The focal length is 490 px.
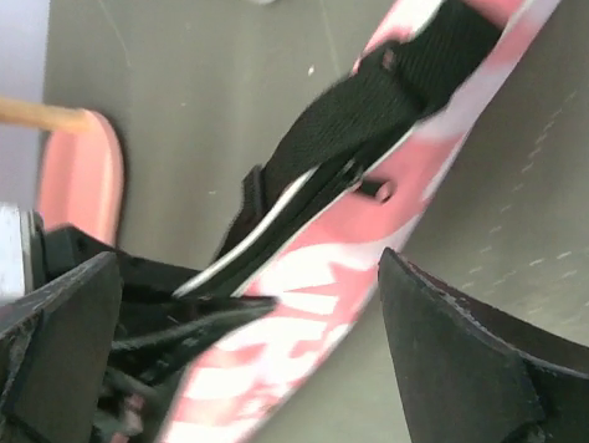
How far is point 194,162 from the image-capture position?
50.5 cm

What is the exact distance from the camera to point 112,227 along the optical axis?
57.2 cm

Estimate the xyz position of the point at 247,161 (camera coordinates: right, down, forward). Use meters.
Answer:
(-0.045, -0.057, 0.459)

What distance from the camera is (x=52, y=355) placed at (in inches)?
3.89

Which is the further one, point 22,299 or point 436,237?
point 436,237

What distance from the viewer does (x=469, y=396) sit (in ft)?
0.309

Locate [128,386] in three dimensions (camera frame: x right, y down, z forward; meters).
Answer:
(-0.081, 0.080, 0.236)

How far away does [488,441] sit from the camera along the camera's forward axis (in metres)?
0.087

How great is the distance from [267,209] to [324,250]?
0.050m

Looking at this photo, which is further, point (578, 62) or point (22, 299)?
point (578, 62)

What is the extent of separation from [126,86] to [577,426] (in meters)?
0.605

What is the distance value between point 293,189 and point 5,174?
2.471 feet

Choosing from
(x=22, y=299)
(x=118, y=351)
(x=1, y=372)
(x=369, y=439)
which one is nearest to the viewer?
(x=1, y=372)

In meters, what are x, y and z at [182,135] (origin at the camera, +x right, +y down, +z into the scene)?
(-0.122, -0.094, 0.518)

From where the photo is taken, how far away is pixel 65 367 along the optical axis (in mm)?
106

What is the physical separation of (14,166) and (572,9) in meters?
0.787

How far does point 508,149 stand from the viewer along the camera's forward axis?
320mm

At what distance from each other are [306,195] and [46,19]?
31.44 inches

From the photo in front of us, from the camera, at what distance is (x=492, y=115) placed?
0.325 meters

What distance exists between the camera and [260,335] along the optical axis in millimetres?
297

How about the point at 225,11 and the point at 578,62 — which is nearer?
the point at 578,62

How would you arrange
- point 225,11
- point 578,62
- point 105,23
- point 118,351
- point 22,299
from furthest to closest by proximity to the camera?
point 105,23
point 225,11
point 578,62
point 118,351
point 22,299

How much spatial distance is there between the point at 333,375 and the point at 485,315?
320 mm
